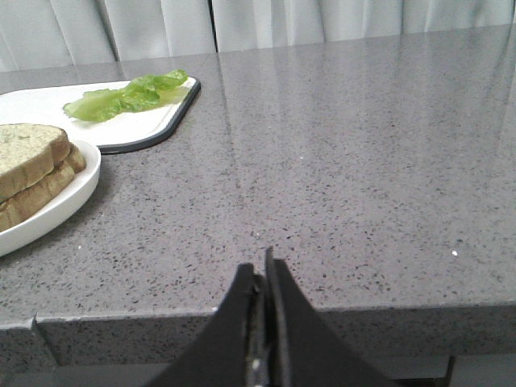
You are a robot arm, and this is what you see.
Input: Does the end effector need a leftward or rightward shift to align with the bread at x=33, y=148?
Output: For the bread at x=33, y=148, it's left.
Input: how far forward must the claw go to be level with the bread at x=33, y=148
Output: Looks like 19.7 centimeters.
